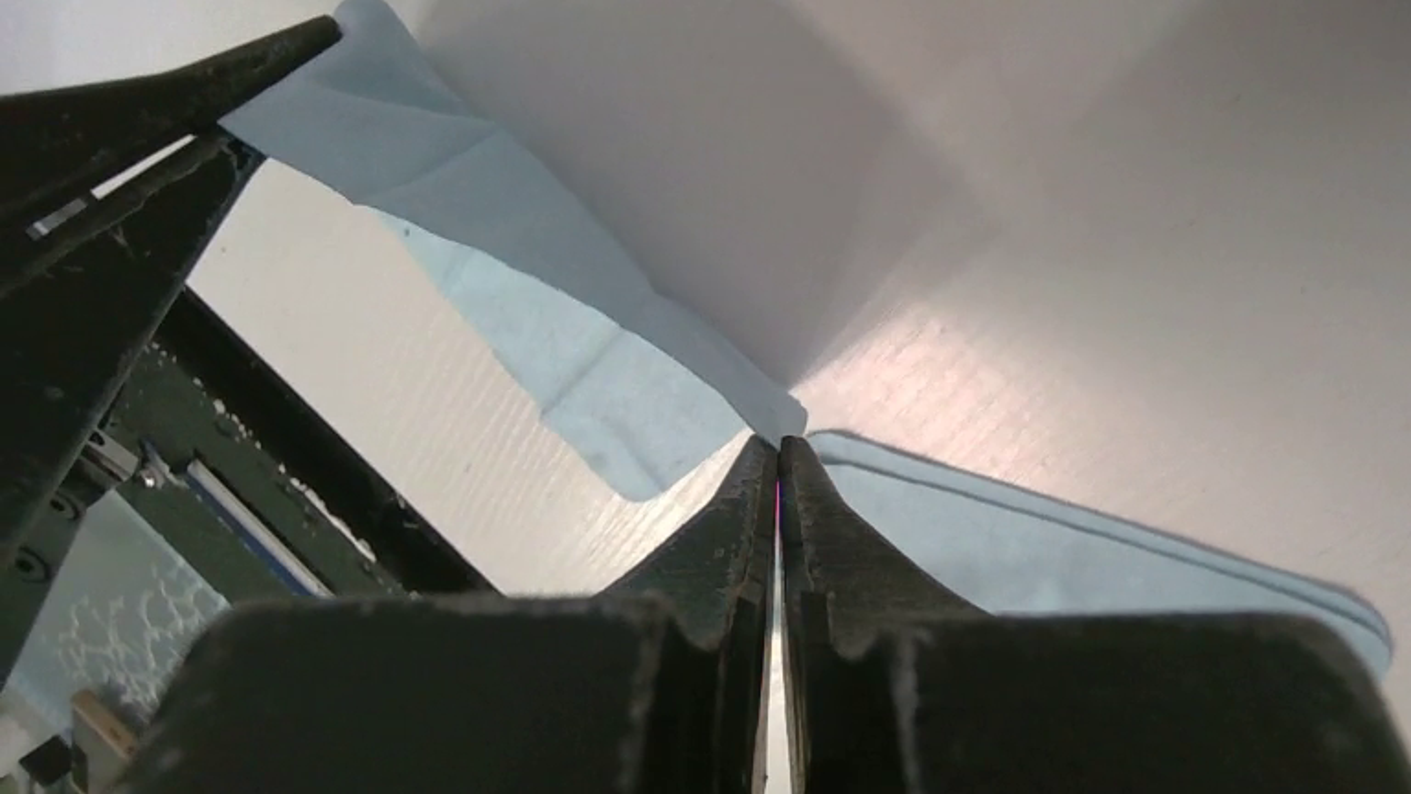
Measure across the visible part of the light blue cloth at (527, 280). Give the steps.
True size ≈ 12.8 cm
Edge pixels: (305, 66), (709, 455)
Apparent size = sqrt((709 - 305)^2 + (455 - 66)^2) = 561 px
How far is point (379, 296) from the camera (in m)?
0.250
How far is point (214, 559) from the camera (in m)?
0.363
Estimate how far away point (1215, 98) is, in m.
0.137
